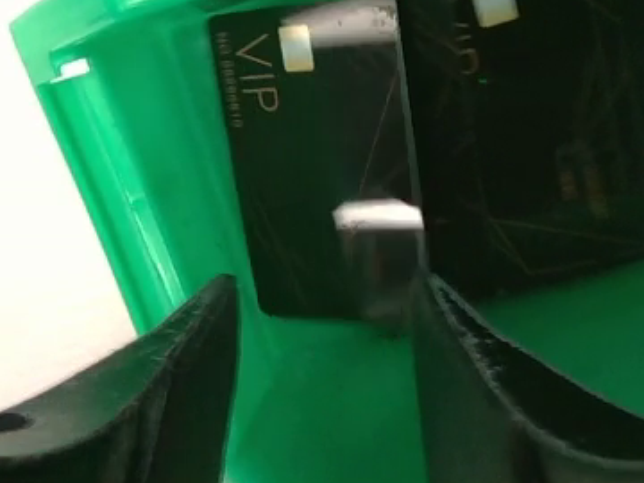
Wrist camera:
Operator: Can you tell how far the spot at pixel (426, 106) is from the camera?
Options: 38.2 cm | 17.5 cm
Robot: 17.5 cm
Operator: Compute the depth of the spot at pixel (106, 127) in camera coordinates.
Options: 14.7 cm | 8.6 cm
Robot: 14.7 cm
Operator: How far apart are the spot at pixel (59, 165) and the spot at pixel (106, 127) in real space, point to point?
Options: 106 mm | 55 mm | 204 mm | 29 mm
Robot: 55 mm
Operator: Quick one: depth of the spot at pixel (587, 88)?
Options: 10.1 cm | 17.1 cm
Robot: 17.1 cm
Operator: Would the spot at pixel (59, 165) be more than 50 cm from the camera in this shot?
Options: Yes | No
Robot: No
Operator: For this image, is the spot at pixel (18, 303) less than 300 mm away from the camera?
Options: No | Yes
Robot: Yes
